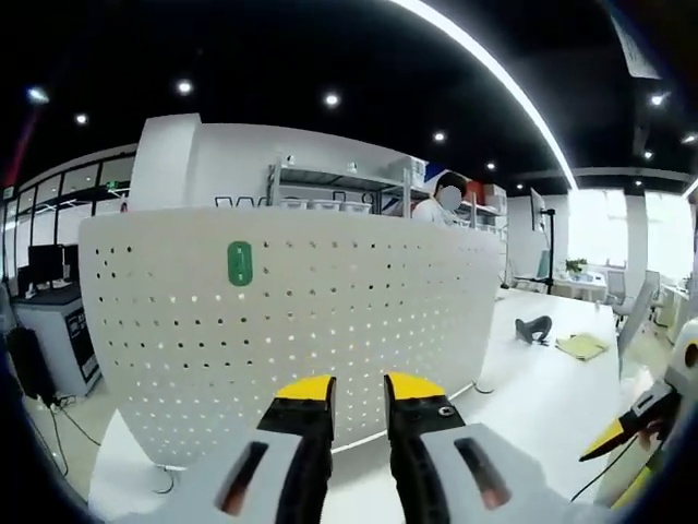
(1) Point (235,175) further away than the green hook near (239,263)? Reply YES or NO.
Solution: YES
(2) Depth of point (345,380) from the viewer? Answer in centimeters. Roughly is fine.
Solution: approx. 28 cm
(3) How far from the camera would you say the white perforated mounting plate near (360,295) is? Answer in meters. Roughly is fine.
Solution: approx. 0.28 m
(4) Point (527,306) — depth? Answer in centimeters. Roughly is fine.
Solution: approx. 112 cm
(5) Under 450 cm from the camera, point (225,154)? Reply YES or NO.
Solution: YES
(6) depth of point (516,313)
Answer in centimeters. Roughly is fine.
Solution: approx. 100 cm
